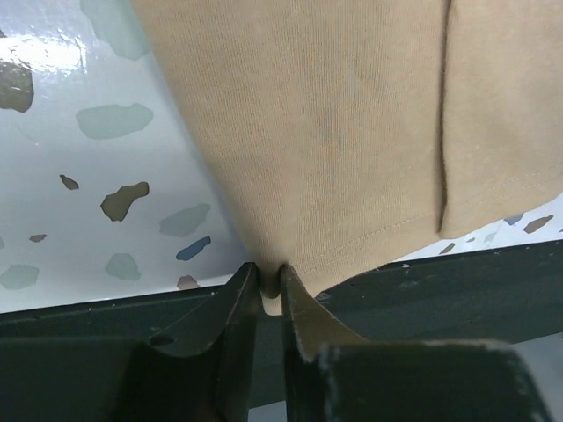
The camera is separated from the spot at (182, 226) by 13.1 cm.
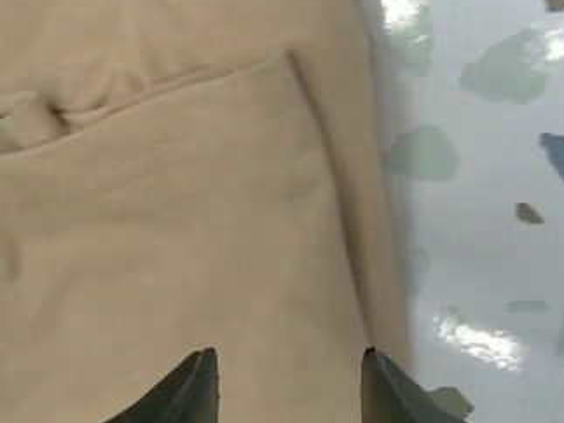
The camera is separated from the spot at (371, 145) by 19.7 cm.
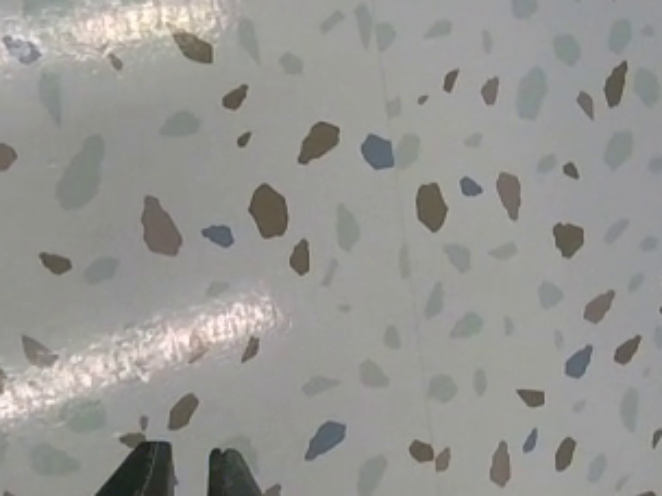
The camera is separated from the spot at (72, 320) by 25.6 cm.
